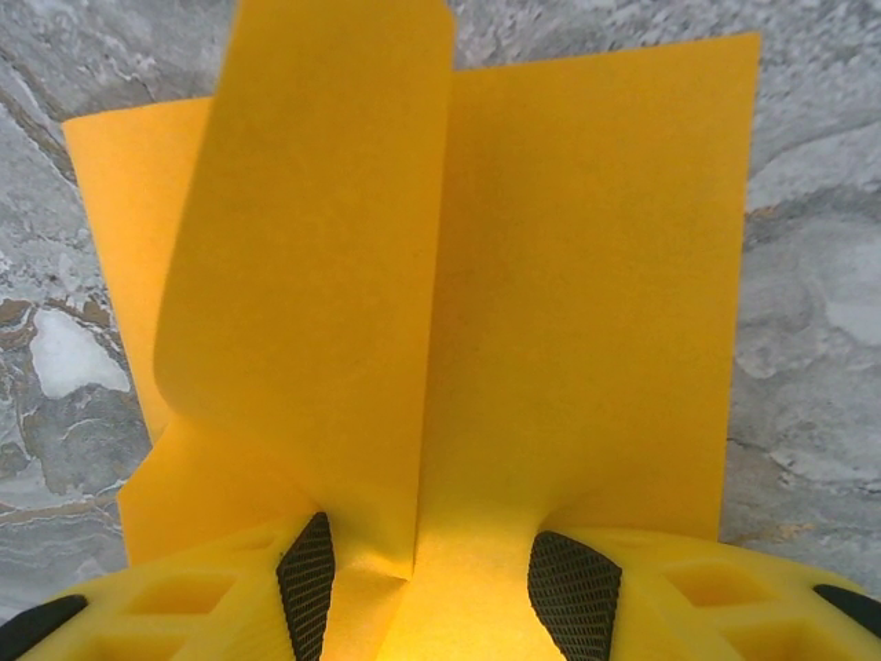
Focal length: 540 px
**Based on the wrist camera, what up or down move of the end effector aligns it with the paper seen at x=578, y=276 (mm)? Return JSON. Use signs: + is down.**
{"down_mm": -48}

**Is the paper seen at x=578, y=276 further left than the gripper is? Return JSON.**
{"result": false}

